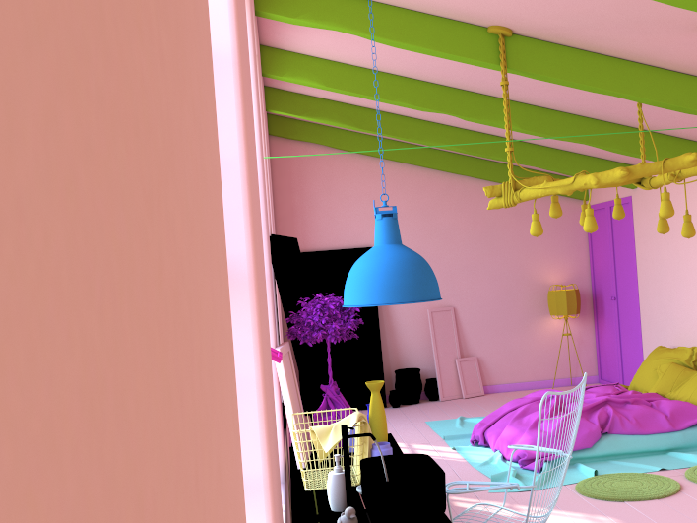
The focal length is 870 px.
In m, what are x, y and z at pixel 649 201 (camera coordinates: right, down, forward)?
(3.62, -0.72, 10.32)

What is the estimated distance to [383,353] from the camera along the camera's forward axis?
483 inches

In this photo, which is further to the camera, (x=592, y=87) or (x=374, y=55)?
(x=374, y=55)

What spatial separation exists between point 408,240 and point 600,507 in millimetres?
6416

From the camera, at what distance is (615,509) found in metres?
6.25

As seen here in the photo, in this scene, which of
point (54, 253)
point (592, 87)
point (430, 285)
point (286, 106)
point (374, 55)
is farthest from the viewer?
point (286, 106)

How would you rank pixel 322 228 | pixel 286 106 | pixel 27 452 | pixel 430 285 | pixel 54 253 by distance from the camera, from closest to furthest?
pixel 27 452, pixel 54 253, pixel 430 285, pixel 286 106, pixel 322 228

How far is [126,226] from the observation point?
43 cm

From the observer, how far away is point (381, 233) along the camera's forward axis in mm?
4533

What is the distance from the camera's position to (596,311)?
1241cm

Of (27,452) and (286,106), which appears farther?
(286,106)

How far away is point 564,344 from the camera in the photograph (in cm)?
1245

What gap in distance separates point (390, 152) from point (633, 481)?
647cm

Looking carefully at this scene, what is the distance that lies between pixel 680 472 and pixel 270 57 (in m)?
5.32

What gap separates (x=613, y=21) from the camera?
5.96 meters

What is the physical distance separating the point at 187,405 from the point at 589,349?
12.4 metres

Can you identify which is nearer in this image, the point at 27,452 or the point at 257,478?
the point at 27,452

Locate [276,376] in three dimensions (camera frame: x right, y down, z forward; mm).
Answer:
(-409, 655, 4992)

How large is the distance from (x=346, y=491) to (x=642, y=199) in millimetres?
7781

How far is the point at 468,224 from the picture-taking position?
12.4 m

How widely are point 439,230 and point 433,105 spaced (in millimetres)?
3906

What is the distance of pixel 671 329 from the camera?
993cm

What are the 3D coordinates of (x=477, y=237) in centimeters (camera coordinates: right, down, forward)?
(185, -34, 1238)
